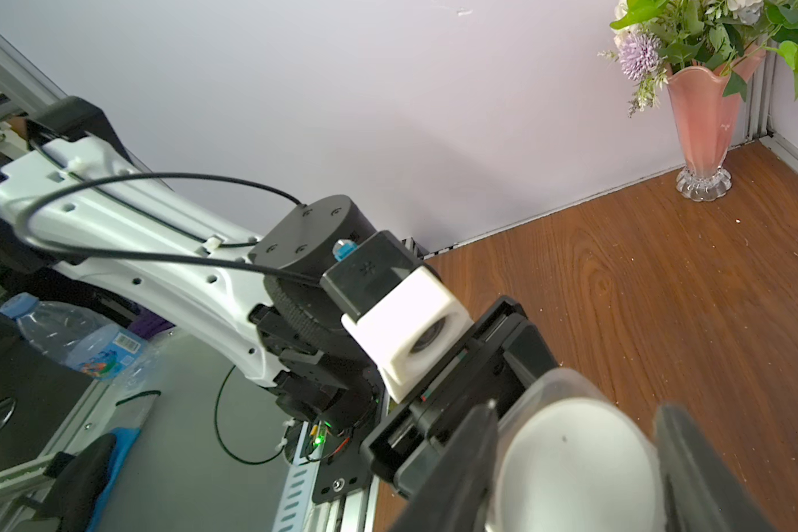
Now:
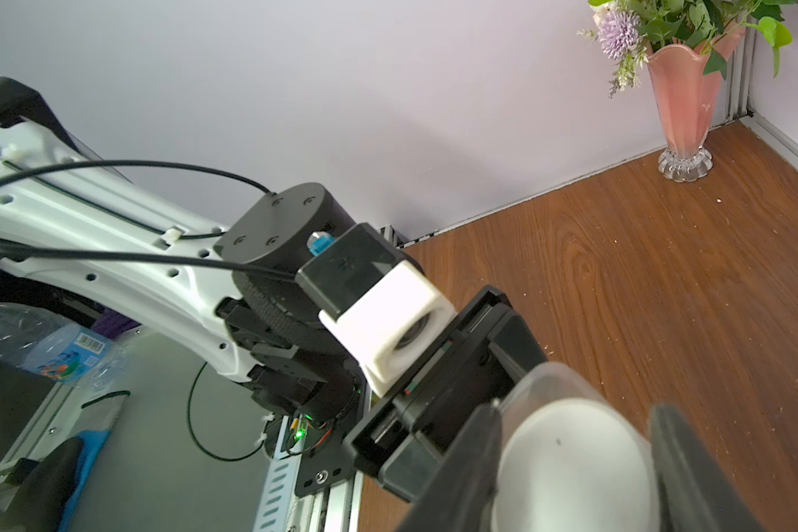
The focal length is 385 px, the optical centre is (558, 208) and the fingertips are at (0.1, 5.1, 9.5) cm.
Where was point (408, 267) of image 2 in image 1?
[426, 272]
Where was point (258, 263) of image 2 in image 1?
[287, 269]
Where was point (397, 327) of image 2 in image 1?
[413, 330]
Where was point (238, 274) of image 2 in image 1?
[269, 280]
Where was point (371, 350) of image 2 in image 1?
[388, 351]
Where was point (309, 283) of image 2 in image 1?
[333, 287]
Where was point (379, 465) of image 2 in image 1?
[394, 469]
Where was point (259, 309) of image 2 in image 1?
[287, 315]
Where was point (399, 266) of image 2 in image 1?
[417, 272]
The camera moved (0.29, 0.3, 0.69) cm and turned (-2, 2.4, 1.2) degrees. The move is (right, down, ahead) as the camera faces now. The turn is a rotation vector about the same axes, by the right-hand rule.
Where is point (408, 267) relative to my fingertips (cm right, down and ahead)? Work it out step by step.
In image 1: (426, 272)
Lens distortion: small
Corrected for the turn = (426, 272) rotated by (2, -2.4, -1.2) degrees = (410, 262)
Shift in y = 262 - 267 = -5 px, too small to triangulate
Depth: about 15.9 cm
Right of the camera = (x - centre x) * depth / focal length = (408 - 558) * 15.9 / 385 = -6.2 cm
Down from the camera = (y - centre y) * depth / focal length = (267 - 208) * 15.9 / 385 = 2.4 cm
Offset = (right, down, depth) - fingertips = (-6.2, 2.4, 15.9) - (0.1, 5.1, 9.5) = (-6.3, -2.7, 6.4) cm
Between the fingers? no
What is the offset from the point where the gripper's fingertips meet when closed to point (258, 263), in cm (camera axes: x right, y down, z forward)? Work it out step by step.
In image 1: (287, 269)
Lens distortion: small
Corrected for the turn = (287, 269) rotated by (2, -2.4, -1.2) degrees = (265, 263)
Shift in x = 265 - 258 = 7 px, too small to triangulate
Depth: about 23.4 cm
Right of the camera: about -18.4 cm
Down from the camera: about 3.2 cm
Offset = (right, down, depth) - fingertips = (-18.4, 3.2, 23.4) - (0.1, 5.1, 9.5) = (-18.5, -1.9, 13.9) cm
Between the fingers? no
